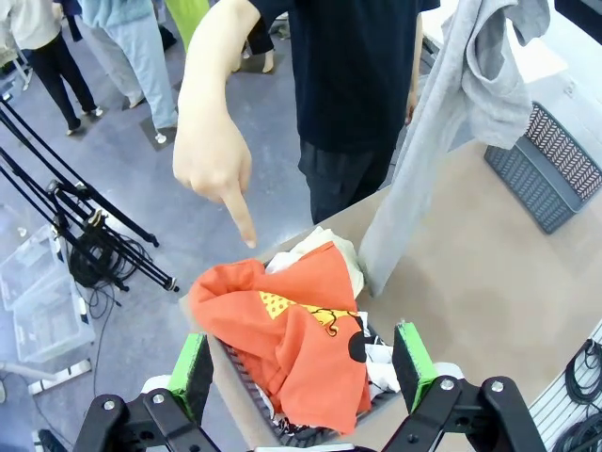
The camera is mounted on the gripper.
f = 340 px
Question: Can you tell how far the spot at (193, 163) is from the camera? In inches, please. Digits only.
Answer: 12.9

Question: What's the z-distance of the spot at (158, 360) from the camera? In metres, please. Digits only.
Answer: 1.449

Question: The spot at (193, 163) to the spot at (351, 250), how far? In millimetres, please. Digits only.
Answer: 348

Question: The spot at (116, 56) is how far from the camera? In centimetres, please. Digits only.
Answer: 190.2

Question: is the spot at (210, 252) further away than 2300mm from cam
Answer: No

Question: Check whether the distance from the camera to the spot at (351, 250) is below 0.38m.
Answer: No

